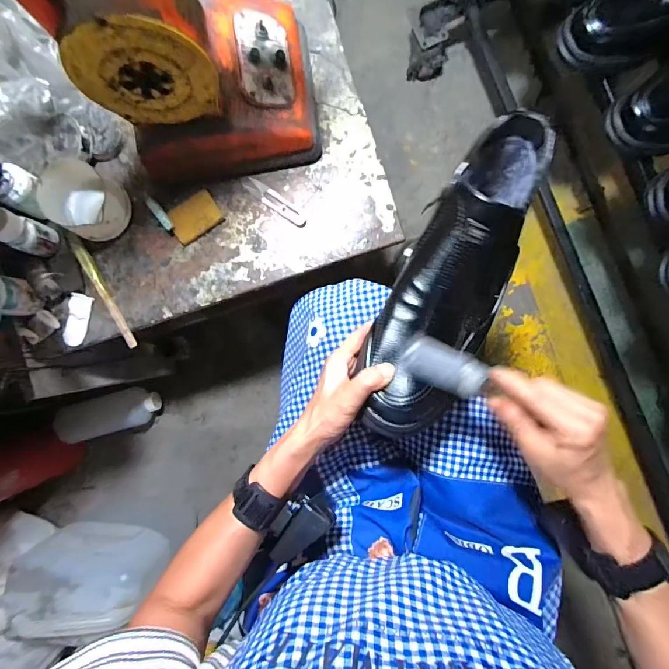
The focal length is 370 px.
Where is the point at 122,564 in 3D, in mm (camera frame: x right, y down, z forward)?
(-381, 414, 660)

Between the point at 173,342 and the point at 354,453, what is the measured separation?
56.0cm

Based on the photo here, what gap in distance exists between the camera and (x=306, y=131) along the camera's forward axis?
0.472 m

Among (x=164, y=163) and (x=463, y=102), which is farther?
(x=463, y=102)

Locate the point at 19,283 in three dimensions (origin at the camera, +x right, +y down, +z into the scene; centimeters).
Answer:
(-40.8, -6.6, 47.6)

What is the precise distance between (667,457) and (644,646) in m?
0.698

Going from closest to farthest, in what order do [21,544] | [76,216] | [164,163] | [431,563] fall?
[431,563] → [164,163] → [76,216] → [21,544]

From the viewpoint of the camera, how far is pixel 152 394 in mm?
856

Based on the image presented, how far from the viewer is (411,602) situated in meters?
0.269

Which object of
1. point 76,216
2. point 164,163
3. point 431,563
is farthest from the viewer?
point 76,216

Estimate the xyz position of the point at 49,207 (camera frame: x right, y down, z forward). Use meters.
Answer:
(-0.371, -0.165, 0.479)

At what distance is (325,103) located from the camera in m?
0.513

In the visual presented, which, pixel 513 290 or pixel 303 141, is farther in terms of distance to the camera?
pixel 513 290

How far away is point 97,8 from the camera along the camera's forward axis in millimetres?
288

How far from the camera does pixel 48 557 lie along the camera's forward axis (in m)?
0.657

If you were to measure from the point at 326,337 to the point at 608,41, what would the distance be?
0.549 metres

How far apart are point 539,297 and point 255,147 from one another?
75.1 cm

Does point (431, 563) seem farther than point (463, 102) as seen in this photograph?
No

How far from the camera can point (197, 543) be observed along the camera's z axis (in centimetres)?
34.0

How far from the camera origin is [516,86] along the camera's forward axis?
949 mm

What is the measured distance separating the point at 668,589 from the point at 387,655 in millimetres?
240

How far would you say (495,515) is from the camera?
1.382ft

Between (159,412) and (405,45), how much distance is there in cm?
105.2
